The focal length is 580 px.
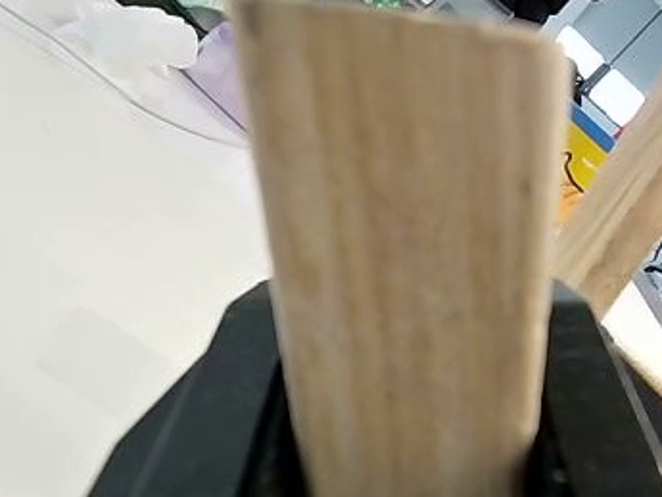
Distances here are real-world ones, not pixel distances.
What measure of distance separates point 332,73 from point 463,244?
0.063 feet

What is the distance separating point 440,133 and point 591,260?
173 millimetres

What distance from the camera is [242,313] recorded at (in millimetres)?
74

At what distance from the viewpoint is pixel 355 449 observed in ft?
0.198

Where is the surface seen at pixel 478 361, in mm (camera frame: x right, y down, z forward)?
(14, 11, 55)

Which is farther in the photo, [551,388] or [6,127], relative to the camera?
[6,127]

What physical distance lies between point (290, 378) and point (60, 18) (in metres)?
0.513

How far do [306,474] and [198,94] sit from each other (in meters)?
0.514

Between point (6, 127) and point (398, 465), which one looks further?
point (6, 127)

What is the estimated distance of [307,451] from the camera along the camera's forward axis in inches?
2.43

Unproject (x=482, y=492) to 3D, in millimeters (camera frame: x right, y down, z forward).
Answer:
(16, 26, 60)

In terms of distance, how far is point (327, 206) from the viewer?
54 millimetres

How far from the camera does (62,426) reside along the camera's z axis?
0.791ft

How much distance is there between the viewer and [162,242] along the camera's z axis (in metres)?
0.358

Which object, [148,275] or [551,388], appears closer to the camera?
[551,388]

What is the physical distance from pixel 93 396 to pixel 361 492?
8.82 inches

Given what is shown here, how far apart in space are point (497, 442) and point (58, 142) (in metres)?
0.370

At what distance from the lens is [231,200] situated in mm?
442

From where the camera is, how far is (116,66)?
470mm

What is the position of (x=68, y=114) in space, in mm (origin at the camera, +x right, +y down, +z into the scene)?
(-167, -87, 397)

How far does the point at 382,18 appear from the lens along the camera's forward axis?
0.049m
